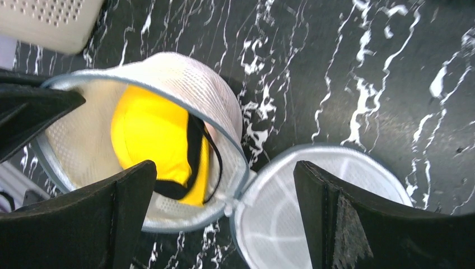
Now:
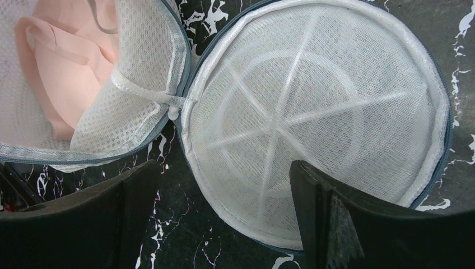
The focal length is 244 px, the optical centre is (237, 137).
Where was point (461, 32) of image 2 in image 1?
[415, 139]
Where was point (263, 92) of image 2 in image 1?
hidden
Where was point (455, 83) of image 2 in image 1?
[414, 165]
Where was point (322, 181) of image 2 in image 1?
on the gripper
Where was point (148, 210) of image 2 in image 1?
on the gripper
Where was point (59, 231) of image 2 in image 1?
on the gripper
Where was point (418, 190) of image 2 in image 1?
hidden
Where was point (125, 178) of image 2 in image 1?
on the gripper
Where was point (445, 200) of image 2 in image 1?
hidden
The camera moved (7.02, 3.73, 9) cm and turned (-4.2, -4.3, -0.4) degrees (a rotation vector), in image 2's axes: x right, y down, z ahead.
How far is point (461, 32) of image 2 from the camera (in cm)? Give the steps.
In image 1: (415, 139)
Lens distortion: small
With the camera's turn undone = (415, 139) rotated by (4.2, 4.3, 0.4) degrees = (445, 122)
Parallax in y = 122 - 32 = 90 px
Pixels from centre = 122 - 137 = -15 px
Depth = (focal length * move down - pixels from centre * move ahead) / parallax = (244 * 3.73 - (-15) * 9) / 90 = (910.12 - (-135)) / 90 = 1045.12 / 90 = 11.6 cm
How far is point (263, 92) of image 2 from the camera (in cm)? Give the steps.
In image 1: hidden, so can't triangulate
Depth: about 16.1 cm
